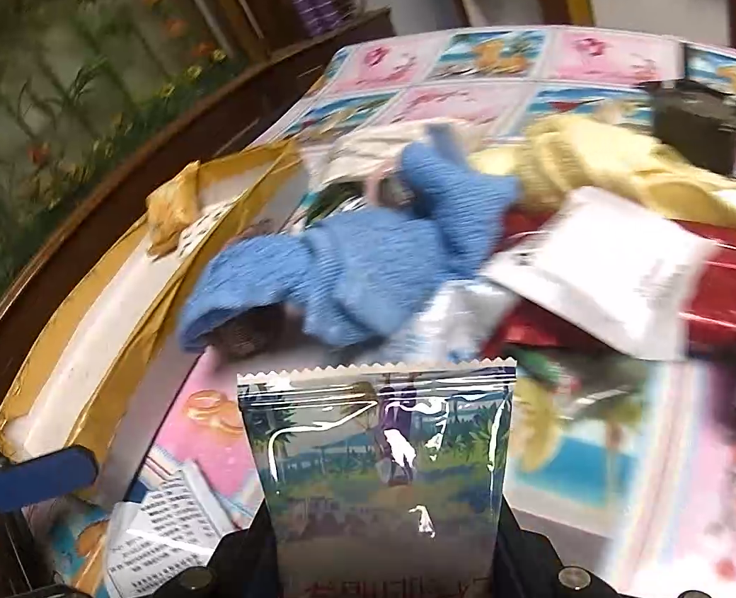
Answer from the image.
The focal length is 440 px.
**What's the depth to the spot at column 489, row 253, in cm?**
roughly 18.6 cm

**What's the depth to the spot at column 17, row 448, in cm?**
roughly 26.0 cm

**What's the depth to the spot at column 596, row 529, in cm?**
roughly 11.3 cm

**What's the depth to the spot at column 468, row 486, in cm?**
roughly 8.3 cm

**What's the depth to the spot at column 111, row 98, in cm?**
roughly 98.4 cm

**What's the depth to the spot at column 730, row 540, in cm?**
roughly 8.9 cm

